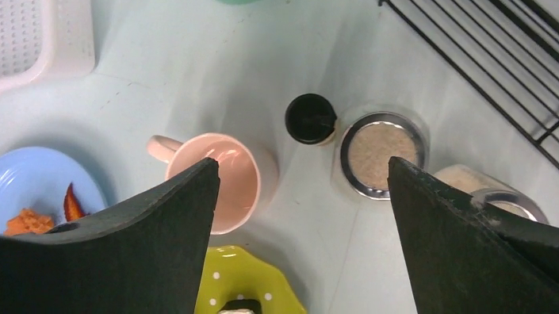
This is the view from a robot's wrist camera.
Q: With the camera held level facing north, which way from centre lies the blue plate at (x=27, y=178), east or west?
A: west
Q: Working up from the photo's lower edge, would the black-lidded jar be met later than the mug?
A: yes
